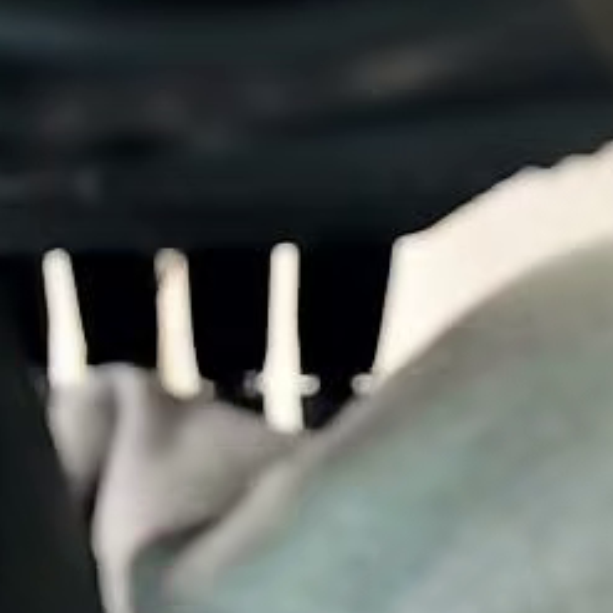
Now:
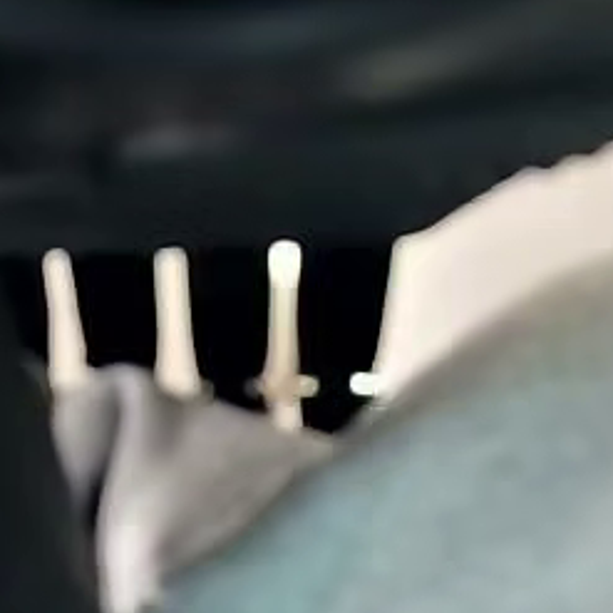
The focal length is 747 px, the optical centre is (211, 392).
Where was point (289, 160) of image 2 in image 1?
on the gripper
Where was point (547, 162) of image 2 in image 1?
on the gripper
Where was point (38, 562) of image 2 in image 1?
on the gripper
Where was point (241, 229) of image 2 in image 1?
on the gripper
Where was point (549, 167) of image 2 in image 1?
on the gripper
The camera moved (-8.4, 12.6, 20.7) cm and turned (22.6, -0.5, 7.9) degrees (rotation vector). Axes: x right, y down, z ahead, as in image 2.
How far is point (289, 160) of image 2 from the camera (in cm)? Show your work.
Same point in image 1: it moves with the camera, so can't triangulate
Depth ≈ 6.2 cm
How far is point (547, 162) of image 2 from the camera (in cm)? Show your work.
Same point in image 1: it moves with the camera, so can't triangulate
Depth ≈ 7.1 cm
